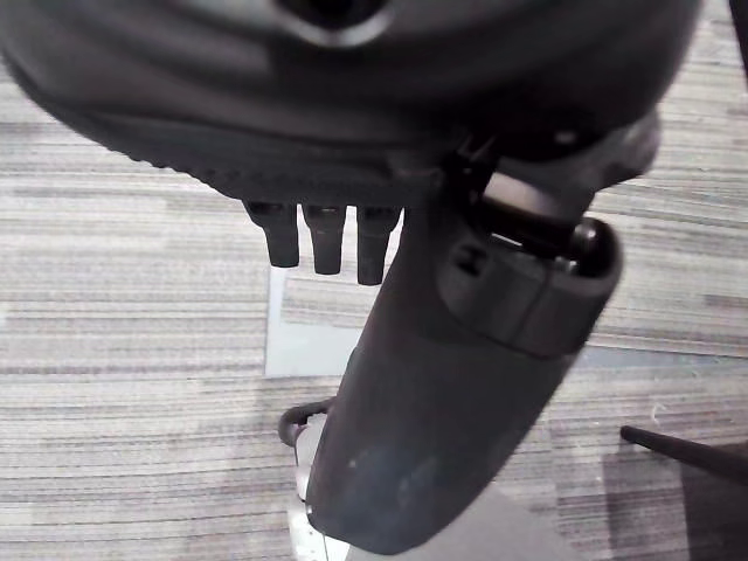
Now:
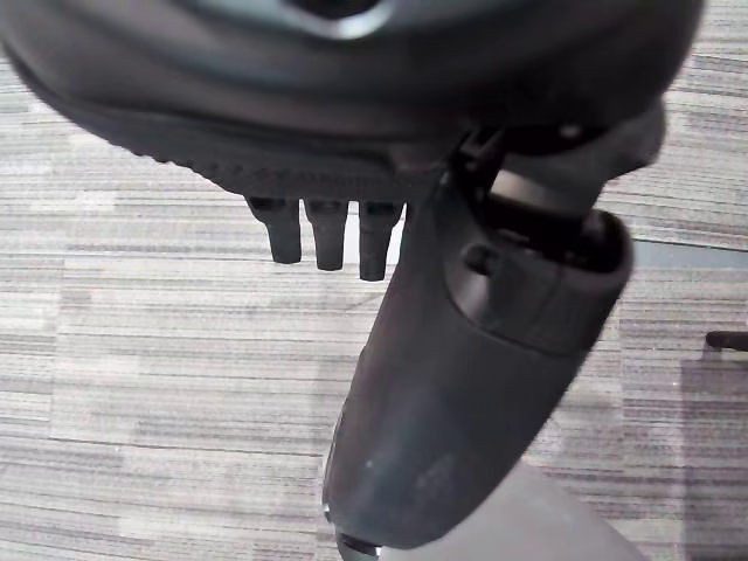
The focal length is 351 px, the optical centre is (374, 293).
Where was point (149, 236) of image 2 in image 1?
moved
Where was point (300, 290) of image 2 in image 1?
moved
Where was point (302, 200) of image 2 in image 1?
on the gripper
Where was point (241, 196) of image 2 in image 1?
moved
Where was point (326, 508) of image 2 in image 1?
on the gripper
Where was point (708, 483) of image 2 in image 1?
out of view
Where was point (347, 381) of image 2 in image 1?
moved
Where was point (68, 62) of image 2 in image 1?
on the gripper
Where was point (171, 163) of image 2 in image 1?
on the gripper
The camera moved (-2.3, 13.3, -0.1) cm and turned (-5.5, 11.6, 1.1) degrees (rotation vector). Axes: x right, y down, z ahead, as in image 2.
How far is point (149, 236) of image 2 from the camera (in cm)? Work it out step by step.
Match in image 1: it moved, so can't triangulate
Estimated depth ≈ 5.0 cm
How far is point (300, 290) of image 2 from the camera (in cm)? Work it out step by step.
Match in image 1: it moved, so can't triangulate
Estimated depth ≈ 5.4 cm
